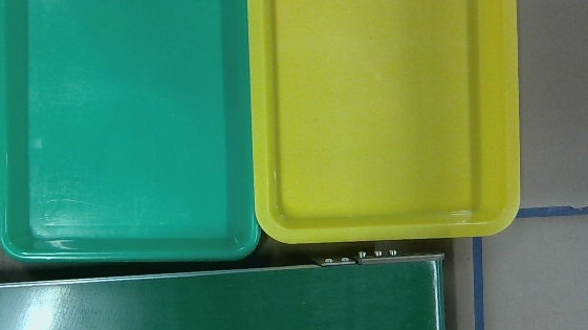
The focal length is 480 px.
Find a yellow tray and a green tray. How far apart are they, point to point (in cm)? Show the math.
Yellow tray: pixel (384, 67), depth ≈ 50.3 cm
Green tray: pixel (125, 158), depth ≈ 49.3 cm
Gap in the image plane ≈ 28.3 cm
Depth gap = 50.3 - 49.3 = 1.0 cm
Straight-line distance = sqrt(gap in the image plane^2 + depth gap^2) = sqrt(28.3^2 + 1.0^2) = 28.3 cm
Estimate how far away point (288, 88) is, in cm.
49.8
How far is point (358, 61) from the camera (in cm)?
50.2
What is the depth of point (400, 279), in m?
0.440
